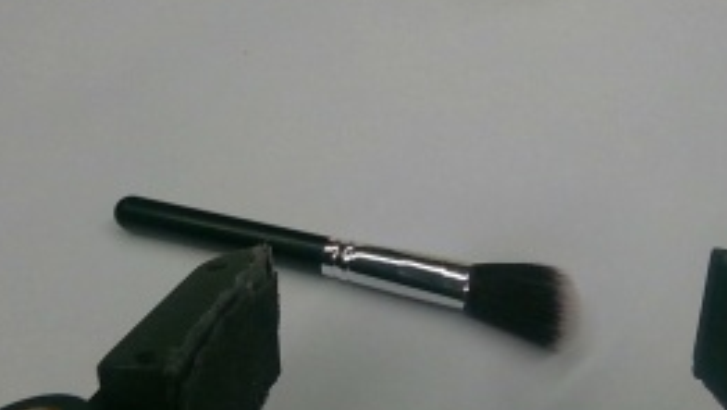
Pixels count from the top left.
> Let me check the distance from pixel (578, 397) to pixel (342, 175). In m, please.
~0.113 metres.
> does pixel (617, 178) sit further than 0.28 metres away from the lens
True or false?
False.
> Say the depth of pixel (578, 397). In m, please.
~0.164 metres.
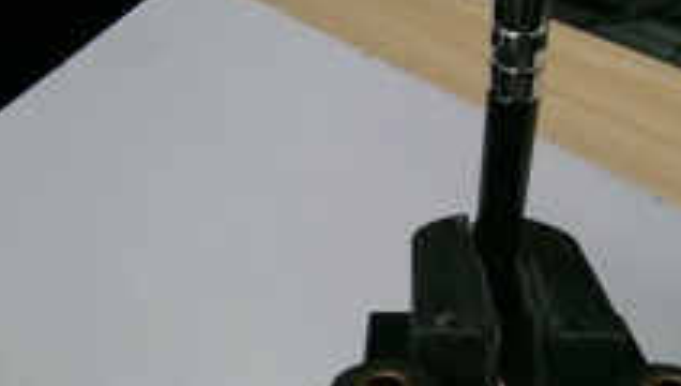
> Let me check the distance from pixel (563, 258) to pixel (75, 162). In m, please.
~0.417 metres.
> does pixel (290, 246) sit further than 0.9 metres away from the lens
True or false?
False.
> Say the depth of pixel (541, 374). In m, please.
~0.075 metres.
